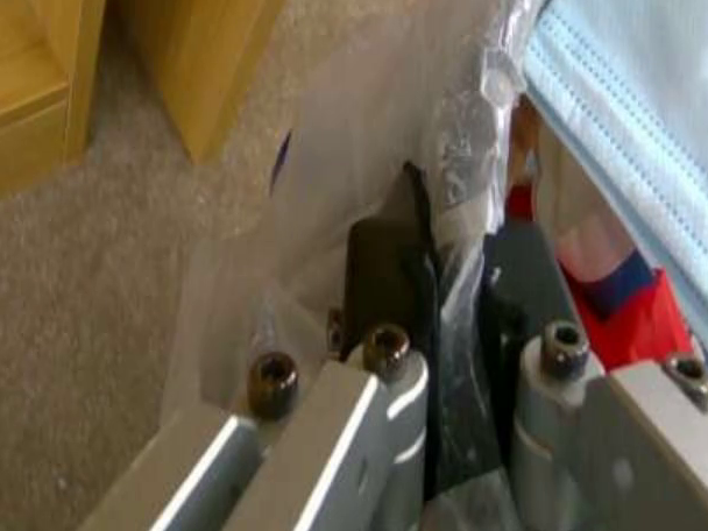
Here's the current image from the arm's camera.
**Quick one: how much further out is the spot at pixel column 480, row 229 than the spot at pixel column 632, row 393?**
0.036 metres

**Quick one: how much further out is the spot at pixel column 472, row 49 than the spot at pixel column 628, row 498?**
0.043 metres

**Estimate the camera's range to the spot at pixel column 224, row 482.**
0.083 metres

